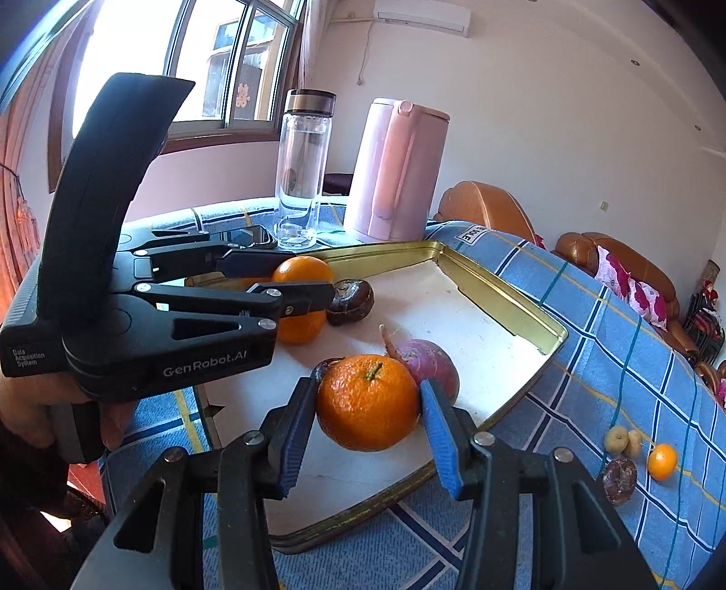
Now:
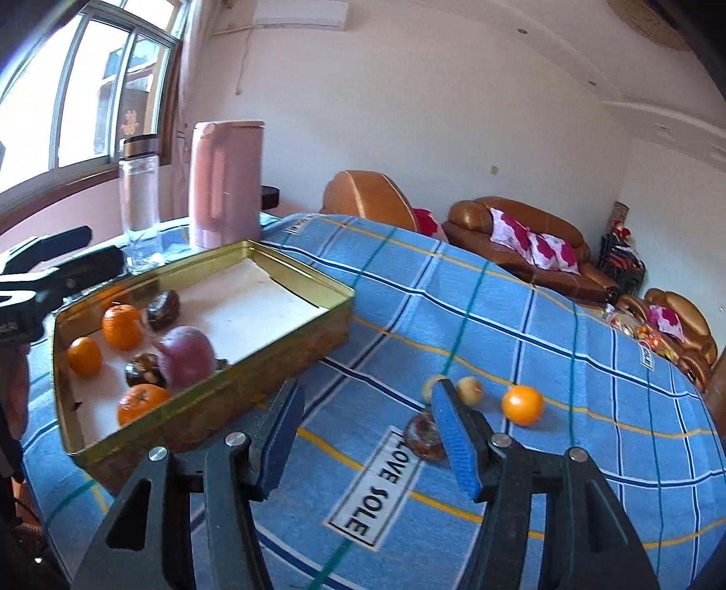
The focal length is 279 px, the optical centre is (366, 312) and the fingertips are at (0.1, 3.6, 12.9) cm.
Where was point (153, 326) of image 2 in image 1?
[332, 319]
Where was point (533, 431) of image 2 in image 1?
[662, 487]
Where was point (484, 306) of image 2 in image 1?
[638, 361]
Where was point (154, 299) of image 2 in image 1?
[341, 286]
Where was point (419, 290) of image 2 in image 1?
[591, 334]
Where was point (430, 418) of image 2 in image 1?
[622, 467]
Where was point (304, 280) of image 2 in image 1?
[501, 303]
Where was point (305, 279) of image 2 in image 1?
[505, 303]
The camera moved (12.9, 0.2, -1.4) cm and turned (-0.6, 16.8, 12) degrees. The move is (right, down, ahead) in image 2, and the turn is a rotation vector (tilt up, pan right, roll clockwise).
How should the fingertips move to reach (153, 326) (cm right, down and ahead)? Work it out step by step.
In image 1: (332, 319)
Lens distortion: too large to triangulate
Depth ≈ 22.7 cm
Right of the camera ≈ -22.1 cm
Down from the camera ≈ 1.5 cm
From the fingertips = (right, down, depth) - fingertips = (-22.1, 1.5, 22.7) - (0.1, 3.6, 12.9) = (-22.2, -2.1, 9.8) cm
If I closed now, would that point be between the fingertips? no
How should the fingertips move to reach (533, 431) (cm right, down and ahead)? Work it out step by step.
In image 1: (662, 487)
Lens distortion: too large to triangulate
Depth ≈ 20.8 cm
Right of the camera ≈ 15.6 cm
Down from the camera ≈ 11.1 cm
From the fingertips = (right, down, depth) - fingertips = (15.6, 11.1, 20.8) - (0.1, 3.6, 12.9) = (15.5, 7.5, 7.9) cm
If I closed now, would that point be between the fingertips? no
